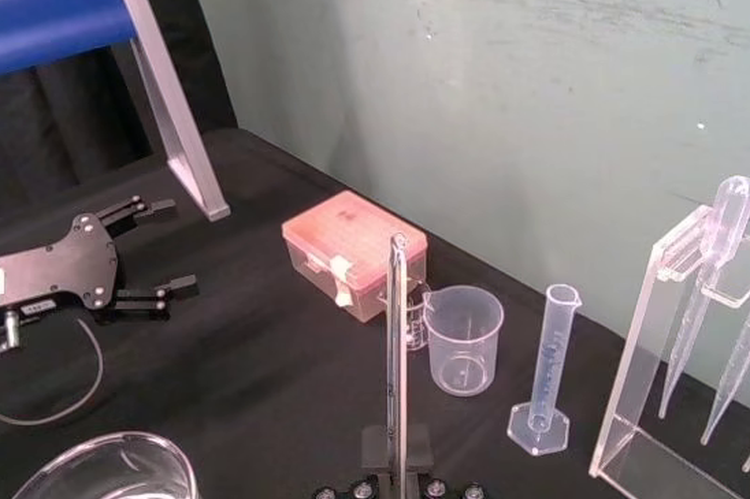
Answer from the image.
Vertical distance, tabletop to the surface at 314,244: 2.0 inches
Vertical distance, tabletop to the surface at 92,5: 9.5 inches
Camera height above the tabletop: 13.6 inches
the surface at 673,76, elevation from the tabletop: 4.2 inches
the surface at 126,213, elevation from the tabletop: 5.0 inches
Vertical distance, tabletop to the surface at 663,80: 3.9 inches
